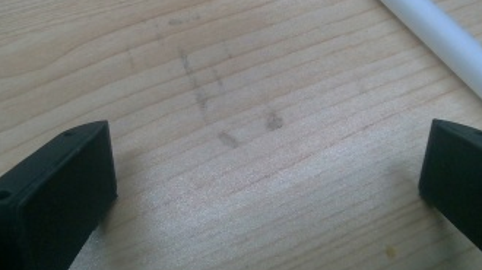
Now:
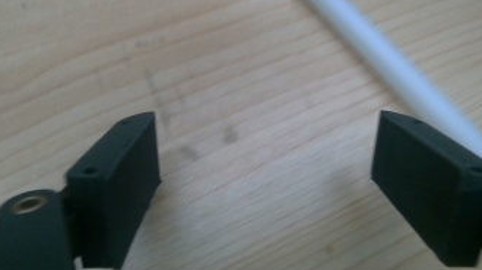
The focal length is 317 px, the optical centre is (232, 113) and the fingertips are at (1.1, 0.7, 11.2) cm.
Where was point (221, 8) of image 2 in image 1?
out of view
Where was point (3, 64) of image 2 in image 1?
[31, 41]
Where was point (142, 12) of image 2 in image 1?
out of view
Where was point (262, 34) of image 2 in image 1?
[307, 13]
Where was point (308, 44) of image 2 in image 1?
[360, 24]
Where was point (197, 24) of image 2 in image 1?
[236, 1]
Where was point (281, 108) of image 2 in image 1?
[330, 93]
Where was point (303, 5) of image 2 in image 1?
out of view
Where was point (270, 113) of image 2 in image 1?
[319, 97]
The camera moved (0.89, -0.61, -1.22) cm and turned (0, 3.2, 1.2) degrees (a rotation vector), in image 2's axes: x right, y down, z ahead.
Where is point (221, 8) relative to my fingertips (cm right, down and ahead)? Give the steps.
Same point in image 1: out of view, so can't triangulate
Depth ~ 14.9 cm
Right of the camera = (x - centre x) * depth / focal length = (221 - 232) * 14.9 / 317 = -0.5 cm
Down from the camera = (y - centre y) * depth / focal length = (8 - 113) * 14.9 / 317 = -4.9 cm
From the fingertips = (right, down, depth) - fingertips = (-0.5, -4.9, 14.9) - (1.1, 0.7, 11.2) = (-1.6, -5.6, 3.7) cm
Between the fingers? no
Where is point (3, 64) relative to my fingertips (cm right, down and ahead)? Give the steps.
Same point in image 1: (31, 41)
Lens distortion: small
Without the rotation = (31, 41) rotated by (0, -3.2, -1.2) degrees = (4, 43)
Parallax in y = 43 - 64 = -21 px
Pixels from centre = 43 - 113 = -70 px
Depth = (focal length * move down - pixels from centre * move ahead) / parallax = (317 * (-0.61) - (-70) * (-1.22)) / (-21) = (-193.37 - 85.4) / (-21) = -278.77 / (-21) = 13.3 cm
Right of the camera = (x - centre x) * depth / focal length = (3 - 232) * 13.3 / 317 = -9.6 cm
Down from the camera = (y - centre y) * depth / focal length = (64 - 113) * 13.3 / 317 = -2.1 cm
From the fingertips = (right, down, depth) - fingertips = (-9.6, -2.1, 13.3) - (1.1, 0.7, 11.2) = (-10.7, -2.8, 2.1) cm
Between the fingers? no
